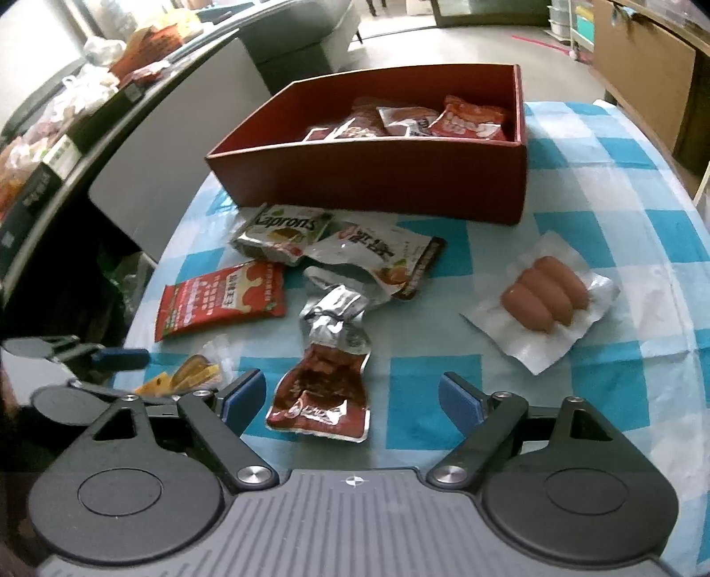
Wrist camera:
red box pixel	(377, 178)
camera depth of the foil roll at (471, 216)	not visible
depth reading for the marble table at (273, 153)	not in view
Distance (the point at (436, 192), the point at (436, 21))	68.7 inches
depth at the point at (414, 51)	43.5 inches
